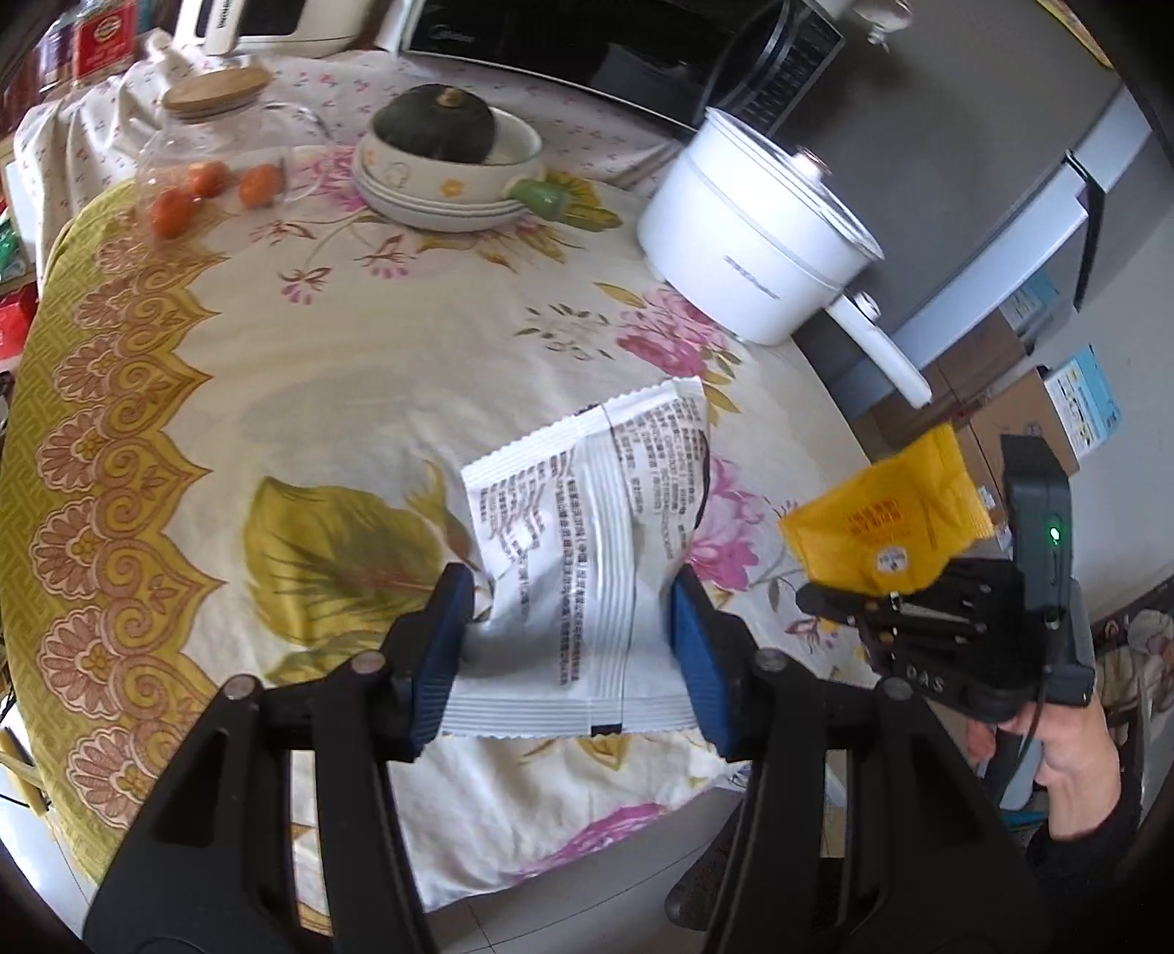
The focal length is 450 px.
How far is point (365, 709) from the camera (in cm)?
6.1
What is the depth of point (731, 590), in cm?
27.7
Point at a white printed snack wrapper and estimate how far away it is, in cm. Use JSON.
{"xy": [585, 511], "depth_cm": 10.7}
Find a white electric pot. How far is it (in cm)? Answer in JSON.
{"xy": [743, 230], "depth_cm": 33.4}
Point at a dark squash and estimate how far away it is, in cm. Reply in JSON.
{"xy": [434, 120], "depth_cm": 25.2}
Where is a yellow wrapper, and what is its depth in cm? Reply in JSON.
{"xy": [890, 528], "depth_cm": 17.8}
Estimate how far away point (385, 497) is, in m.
0.22
